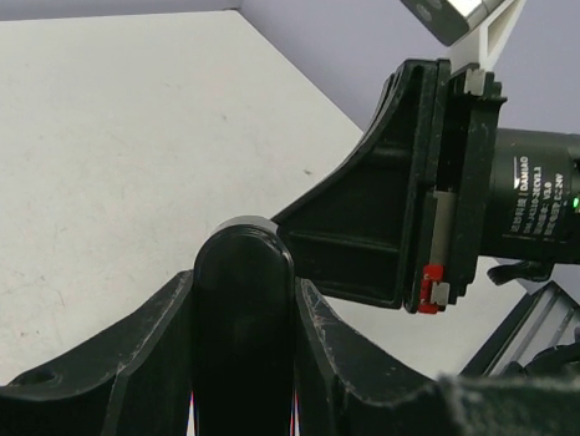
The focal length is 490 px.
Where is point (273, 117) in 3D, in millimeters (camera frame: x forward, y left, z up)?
(744, 26, 151)

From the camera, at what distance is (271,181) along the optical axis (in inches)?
25.39

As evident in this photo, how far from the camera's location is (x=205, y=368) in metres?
0.08

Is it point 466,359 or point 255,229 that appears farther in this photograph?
point 466,359

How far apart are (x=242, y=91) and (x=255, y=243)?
66.2cm

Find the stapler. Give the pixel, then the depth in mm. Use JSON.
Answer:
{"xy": [243, 253], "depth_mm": 127}

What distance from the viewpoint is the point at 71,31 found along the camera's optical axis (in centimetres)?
67.1

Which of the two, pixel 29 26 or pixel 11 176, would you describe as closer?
pixel 11 176

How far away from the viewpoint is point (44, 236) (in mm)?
450

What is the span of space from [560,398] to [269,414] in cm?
2.1

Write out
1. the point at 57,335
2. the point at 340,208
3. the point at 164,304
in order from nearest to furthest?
the point at 164,304 → the point at 340,208 → the point at 57,335

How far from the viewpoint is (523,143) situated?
0.20 metres

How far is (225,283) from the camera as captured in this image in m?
0.13

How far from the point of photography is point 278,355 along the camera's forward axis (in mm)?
85

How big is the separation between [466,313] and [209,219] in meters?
0.35

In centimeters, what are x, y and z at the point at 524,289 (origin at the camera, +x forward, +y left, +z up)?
(73.2, -34.3, -10.5)

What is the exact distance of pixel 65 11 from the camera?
69.9 centimetres

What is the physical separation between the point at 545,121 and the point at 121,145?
1.849 feet
